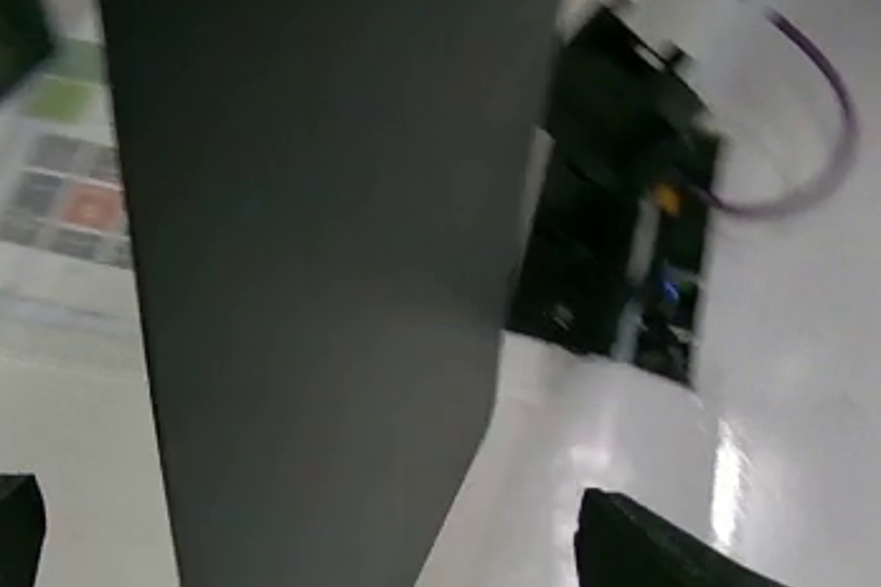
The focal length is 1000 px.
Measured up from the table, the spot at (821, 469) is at 0 mm.
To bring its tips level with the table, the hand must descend 364 mm.
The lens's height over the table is 503 mm.
